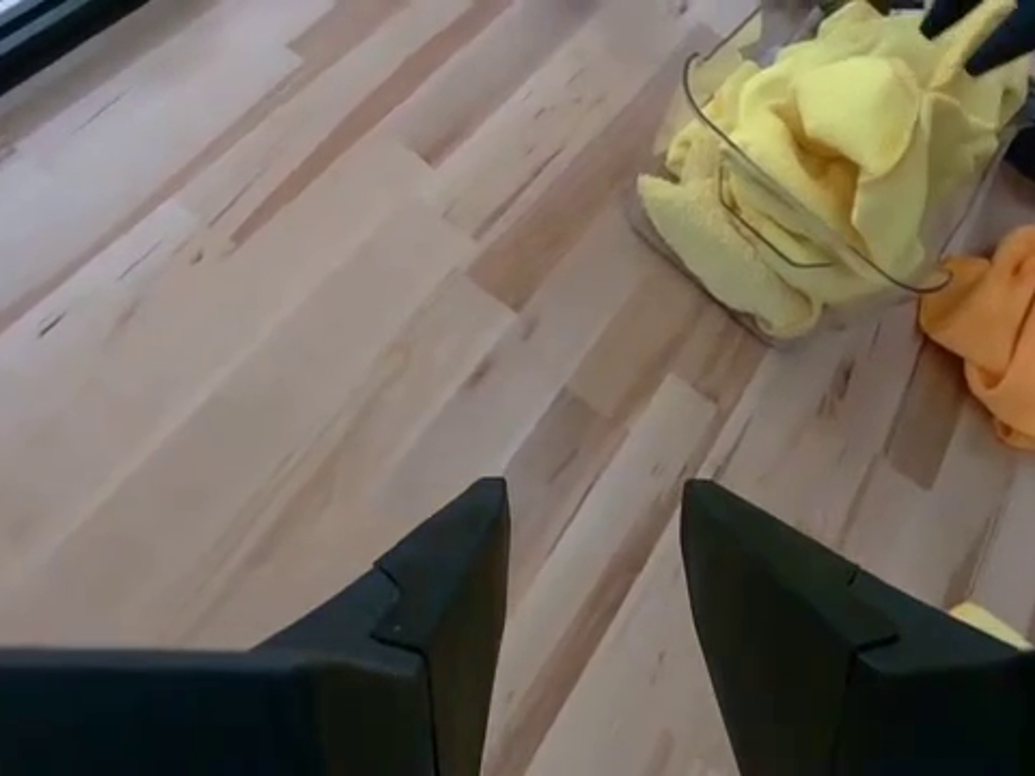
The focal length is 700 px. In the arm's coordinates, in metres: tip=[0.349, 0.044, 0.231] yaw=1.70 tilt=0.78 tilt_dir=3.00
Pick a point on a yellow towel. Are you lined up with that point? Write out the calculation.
Yellow towel: at (863, 121)
Spot straight below the gripper: (429, 630)
Gap right in the image ≈ 0.185 m
Gap up in the image ≈ 0.232 m
Image right, in the arm's axes = (cos(yaw), sin(yaw)) = (cos(1.70), sin(1.70)) = (-0.129, 0.992)
Image up, in the arm's axes = (-sin(yaw), cos(yaw)) = (-0.992, -0.129)
Move = gap right × image right + gap up × image up = 0.185 × (-0.129, 0.992) + 0.232 × (-0.992, -0.129) = (-0.254, 0.154) m
New position = tip + move = (0.349, 0.044) + (-0.254, 0.154) = (0.095, 0.198) m
Distance to move = √((-0.254)² + 0.154²) = 0.297 m
Lined up (within 0.02 m)? 0.297 ≥ 0.02, so no
